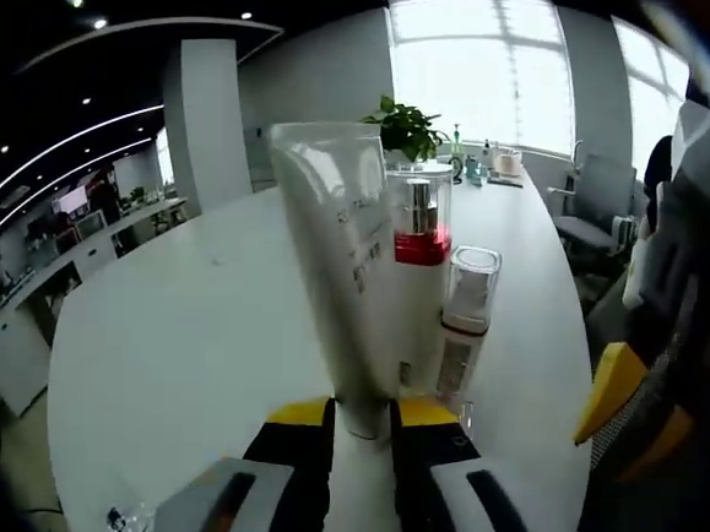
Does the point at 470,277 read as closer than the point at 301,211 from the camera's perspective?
No

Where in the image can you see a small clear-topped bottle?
[466, 307]

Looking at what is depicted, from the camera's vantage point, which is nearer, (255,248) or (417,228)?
(417,228)

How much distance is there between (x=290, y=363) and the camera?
228 mm

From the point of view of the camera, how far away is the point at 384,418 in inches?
4.66

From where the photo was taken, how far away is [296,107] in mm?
2586

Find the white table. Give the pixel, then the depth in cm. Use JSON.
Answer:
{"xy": [185, 337], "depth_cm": 26.7}

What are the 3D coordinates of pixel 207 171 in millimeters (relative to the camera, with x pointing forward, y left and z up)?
(2202, 1490, 983)

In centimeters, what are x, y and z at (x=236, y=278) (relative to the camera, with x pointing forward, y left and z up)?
(39.1, 19.4, -1.9)

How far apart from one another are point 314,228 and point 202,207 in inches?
107.80

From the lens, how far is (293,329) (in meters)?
0.273

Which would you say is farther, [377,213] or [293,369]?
[293,369]

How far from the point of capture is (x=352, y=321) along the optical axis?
0.084 metres

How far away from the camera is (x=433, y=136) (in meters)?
1.022

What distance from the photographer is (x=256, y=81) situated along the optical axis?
2.623 meters

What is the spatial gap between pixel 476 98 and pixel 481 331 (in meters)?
2.487

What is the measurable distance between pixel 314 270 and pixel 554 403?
22.2cm

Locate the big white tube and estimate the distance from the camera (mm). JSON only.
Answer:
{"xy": [347, 264], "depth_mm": 76}

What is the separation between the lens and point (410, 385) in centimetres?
17.5

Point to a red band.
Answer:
(418, 245)

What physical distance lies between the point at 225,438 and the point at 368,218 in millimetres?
200
